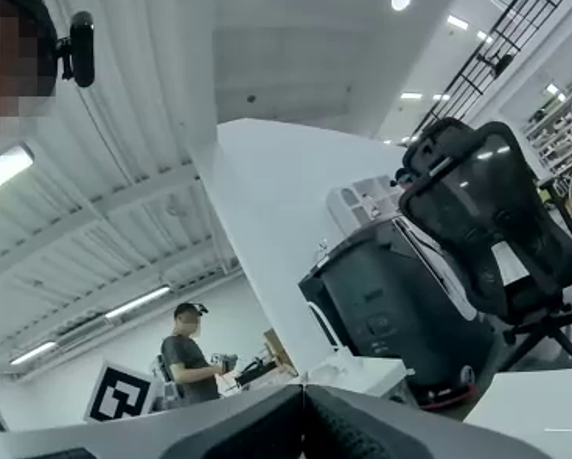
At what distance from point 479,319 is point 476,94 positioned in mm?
5597

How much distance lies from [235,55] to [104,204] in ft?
12.727

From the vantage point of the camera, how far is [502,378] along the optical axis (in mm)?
282

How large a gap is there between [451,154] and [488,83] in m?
5.663

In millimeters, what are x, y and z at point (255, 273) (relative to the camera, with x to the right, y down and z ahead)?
(-195, 273, 1470)

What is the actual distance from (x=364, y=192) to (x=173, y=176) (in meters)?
2.144

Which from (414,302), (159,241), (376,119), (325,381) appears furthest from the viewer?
(376,119)

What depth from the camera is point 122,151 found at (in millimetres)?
1785

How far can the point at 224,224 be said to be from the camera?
1665 mm

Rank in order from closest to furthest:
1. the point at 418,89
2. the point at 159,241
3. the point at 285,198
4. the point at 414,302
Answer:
the point at 414,302
the point at 285,198
the point at 159,241
the point at 418,89

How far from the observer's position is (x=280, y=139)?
330.1cm

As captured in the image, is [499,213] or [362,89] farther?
[362,89]

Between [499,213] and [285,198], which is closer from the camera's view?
[499,213]

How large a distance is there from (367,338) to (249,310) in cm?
333.7

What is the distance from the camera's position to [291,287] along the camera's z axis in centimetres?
145.1

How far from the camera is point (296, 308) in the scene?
4.561 ft

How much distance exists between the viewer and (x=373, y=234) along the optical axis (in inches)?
46.67

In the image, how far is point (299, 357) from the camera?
126.8 cm

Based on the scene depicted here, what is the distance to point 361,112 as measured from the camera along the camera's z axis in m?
6.728

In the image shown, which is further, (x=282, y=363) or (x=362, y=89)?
(x=362, y=89)

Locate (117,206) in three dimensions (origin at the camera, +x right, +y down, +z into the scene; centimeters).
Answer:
(-158.8, -26.5, 201.4)

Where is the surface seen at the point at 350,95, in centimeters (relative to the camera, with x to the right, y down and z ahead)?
(175.6, -385.4, 628.5)

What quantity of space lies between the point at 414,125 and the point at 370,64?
211.5 centimetres
